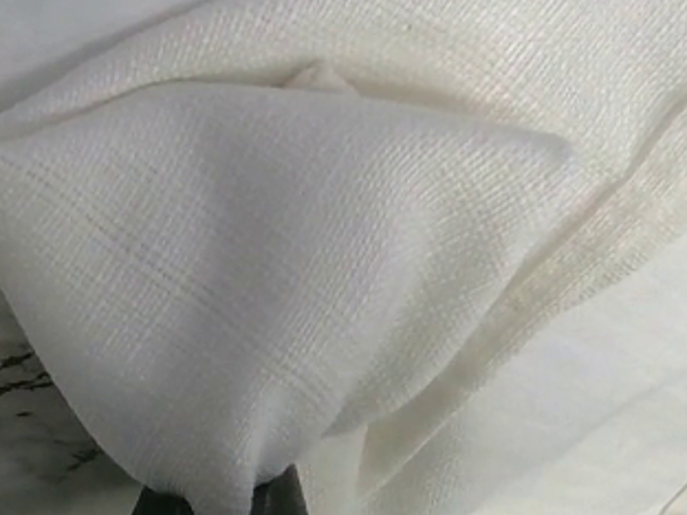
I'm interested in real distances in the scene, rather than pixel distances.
Euclidean pixel (x=254, y=318)–pixel (x=600, y=192) = 8 cm
measured distance pixel (x=137, y=139) to pixel (x=474, y=439) = 11 cm
pixel (x=474, y=439) distance from viewpoint = 18 cm
greater camera distance (pixel (x=542, y=496), pixel (x=181, y=287)) = pixel (x=542, y=496)
